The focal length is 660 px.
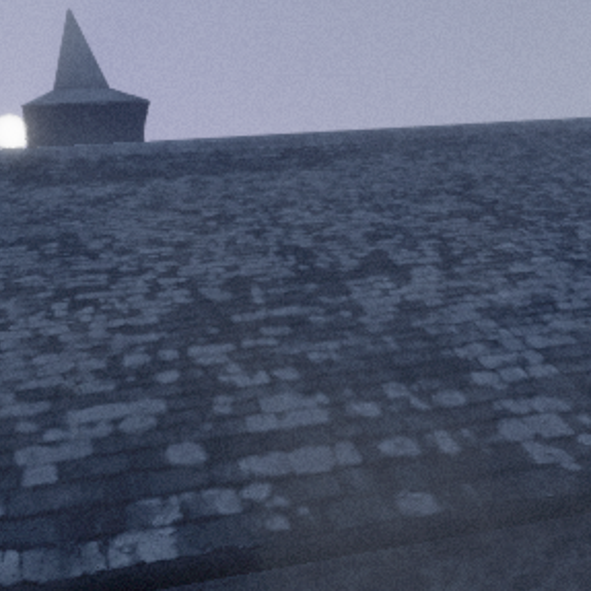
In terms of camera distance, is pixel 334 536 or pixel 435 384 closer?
pixel 334 536

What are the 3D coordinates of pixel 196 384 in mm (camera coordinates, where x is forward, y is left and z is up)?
(6383, 1000, -891)

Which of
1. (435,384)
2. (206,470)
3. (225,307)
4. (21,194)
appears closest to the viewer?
(206,470)

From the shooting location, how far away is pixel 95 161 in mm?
11561

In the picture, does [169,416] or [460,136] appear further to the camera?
[460,136]

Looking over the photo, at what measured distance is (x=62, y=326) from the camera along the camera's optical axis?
709cm

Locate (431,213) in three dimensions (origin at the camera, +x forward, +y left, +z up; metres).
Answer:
(10.66, -1.97, 1.18)

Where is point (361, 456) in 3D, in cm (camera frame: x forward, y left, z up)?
(579, -54, -142)

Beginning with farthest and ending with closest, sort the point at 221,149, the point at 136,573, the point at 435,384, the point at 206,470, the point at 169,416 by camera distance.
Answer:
the point at 221,149, the point at 435,384, the point at 169,416, the point at 206,470, the point at 136,573

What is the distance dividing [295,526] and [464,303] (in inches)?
162

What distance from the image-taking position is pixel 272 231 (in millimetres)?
9713

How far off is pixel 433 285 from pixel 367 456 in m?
3.33

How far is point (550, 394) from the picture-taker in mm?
6882

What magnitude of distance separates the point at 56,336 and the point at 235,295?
2.21 metres

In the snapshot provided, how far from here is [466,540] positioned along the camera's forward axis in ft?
18.1

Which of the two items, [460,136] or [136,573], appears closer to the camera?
[136,573]

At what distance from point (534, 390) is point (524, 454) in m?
1.01

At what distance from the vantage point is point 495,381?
695cm

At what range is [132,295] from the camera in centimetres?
782

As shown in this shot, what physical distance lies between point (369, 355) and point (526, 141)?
8.76 m

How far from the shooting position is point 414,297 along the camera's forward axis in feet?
27.1

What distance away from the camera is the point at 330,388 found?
21.5 ft

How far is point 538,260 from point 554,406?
3155mm
